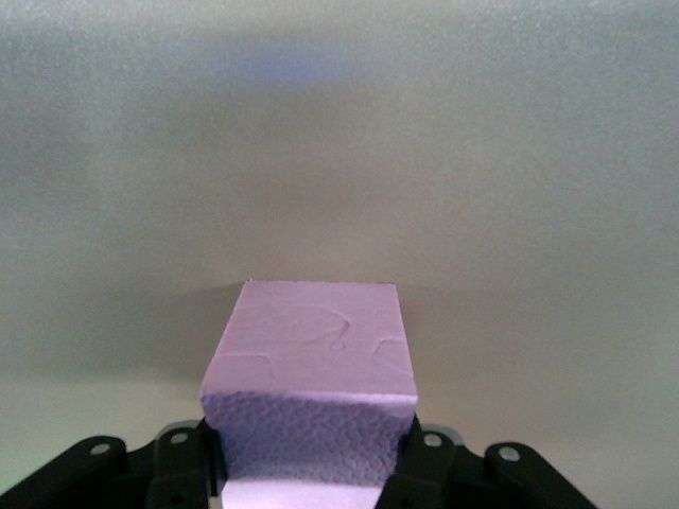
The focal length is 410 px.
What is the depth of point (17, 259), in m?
0.160
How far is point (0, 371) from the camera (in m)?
0.191
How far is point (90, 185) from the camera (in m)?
0.144
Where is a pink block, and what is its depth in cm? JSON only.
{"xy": [310, 395], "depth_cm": 10.9}
